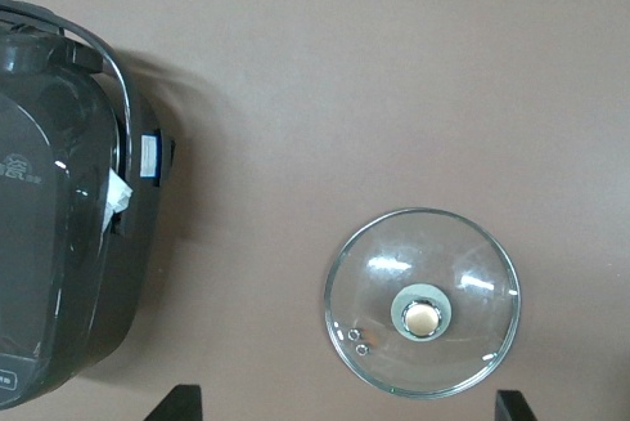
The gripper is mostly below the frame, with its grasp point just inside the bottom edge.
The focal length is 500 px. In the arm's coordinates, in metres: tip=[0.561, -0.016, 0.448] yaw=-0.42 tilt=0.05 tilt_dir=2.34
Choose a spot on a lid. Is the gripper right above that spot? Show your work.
Lid: at (422, 319)
Spot straight below the gripper: (388, 252)
Gap right in the image ≈ 0.039 m
Gap up in the image ≈ -0.070 m
Image right, in the arm's axes = (cos(yaw), sin(yaw)) = (cos(-0.42), sin(-0.42)) = (0.913, -0.408)
Image up, in the arm's axes = (-sin(yaw), cos(yaw)) = (0.408, 0.913)
Move = gap right · image right + gap up · image up = 0.039 · (0.913, -0.408) + (-0.070) · (0.408, 0.913) = (0.007, -0.080) m
New position = tip + move = (0.561, -0.016) + (0.007, -0.080) = (0.568, -0.096) m
Distance to move = √(0.007² + (-0.080)²) = 0.080 m
Lined up (within 0.02 m)? 0.080 ≥ 0.02, so no
